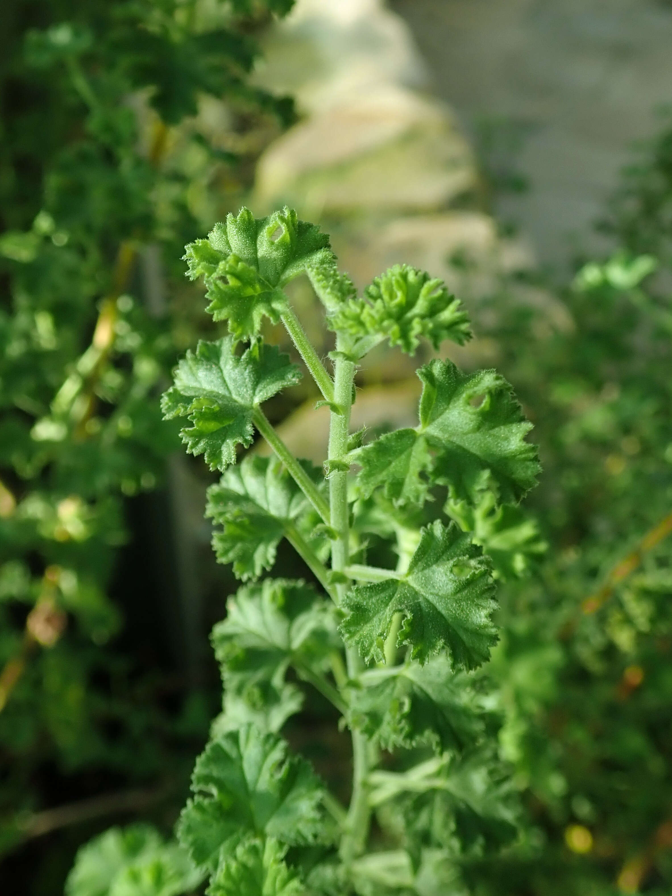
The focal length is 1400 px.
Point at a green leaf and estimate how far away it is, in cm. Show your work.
Position in the image: (455, 443)
Endpoints: (360, 473), (529, 423)
Size in the image = sqrt((529 - 360)**2 + (473 - 423)**2) = 176 px
Actual size ~ 3.7 cm
Distance = focal length * actual size / size in the image = 1400 * 3.7 / 176 = 29.4 cm
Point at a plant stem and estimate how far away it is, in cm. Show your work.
Position in the image: (340, 563)
Endpoints: (336, 340), (358, 853)
Size in the image = sqrt((358 - 336)**2 + (853 - 340)**2) = 513 px
Actual size ~ 11.7 cm
Distance = focal length * actual size / size in the image = 1400 * 11.7 / 513 = 31.9 cm
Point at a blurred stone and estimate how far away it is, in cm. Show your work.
Position in the image: (369, 158)
Endpoints: (256, 172), (468, 145)
Size in the image = sqrt((468 - 256)**2 + (172 - 145)**2) = 214 px
Actual size ~ 18.0 cm
Distance = focal length * actual size / size in the image = 1400 * 18.0 / 214 = 117.8 cm
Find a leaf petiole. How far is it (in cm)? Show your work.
Position in the image: (290, 463)
Endpoints: (253, 409), (329, 522)
Size in the image = sqrt((329 - 253)**2 + (522 - 409)**2) = 136 px
Actual size ~ 3.0 cm
Distance = focal length * actual size / size in the image = 1400 * 3.0 / 136 = 30.9 cm
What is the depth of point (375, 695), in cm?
33.1
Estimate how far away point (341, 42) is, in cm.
151.9
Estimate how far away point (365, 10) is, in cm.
159.6
